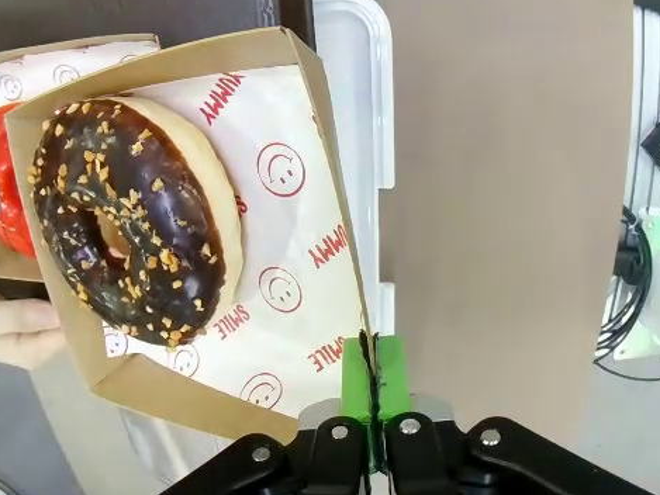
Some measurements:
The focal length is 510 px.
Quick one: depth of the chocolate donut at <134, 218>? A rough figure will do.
6 inches
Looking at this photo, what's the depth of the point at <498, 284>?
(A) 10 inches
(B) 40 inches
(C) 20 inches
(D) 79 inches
C
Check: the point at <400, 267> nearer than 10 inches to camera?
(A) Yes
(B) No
B
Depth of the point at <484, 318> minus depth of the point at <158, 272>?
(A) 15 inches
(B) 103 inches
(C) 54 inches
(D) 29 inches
A
